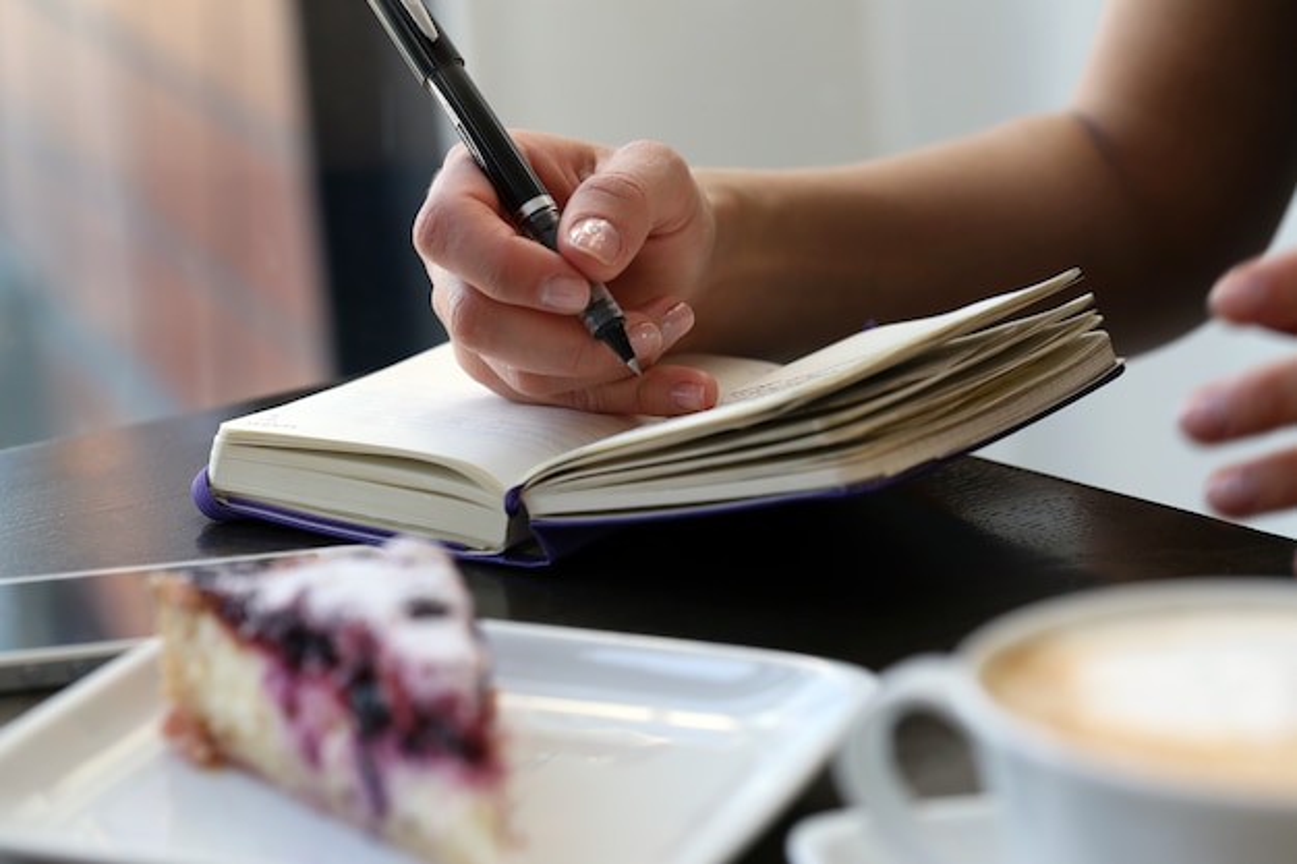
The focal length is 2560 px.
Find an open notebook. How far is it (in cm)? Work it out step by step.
Location: (653, 463)
Opposite edges: (199, 500), (1119, 369)
Apparent size = sqrt((1119 - 199)^2 + (500 - 369)^2) = 929 px
True size ≈ 23.0 cm
Distance from the camera = focal length * true size / apparent size = 2560 * 23.0 / 929 = 63.4 cm
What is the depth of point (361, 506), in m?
0.655
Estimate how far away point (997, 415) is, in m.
0.626
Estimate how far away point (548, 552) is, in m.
0.623
